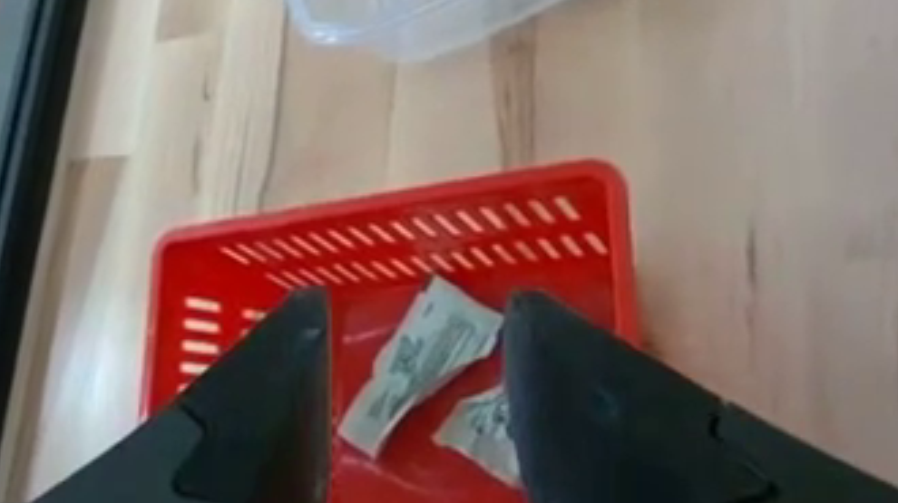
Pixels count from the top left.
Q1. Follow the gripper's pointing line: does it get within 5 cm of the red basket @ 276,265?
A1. No.

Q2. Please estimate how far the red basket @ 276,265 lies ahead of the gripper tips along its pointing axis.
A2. 0.166 m more.

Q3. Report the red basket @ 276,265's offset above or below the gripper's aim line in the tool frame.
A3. It's 0.071 m down in the gripper's frame.

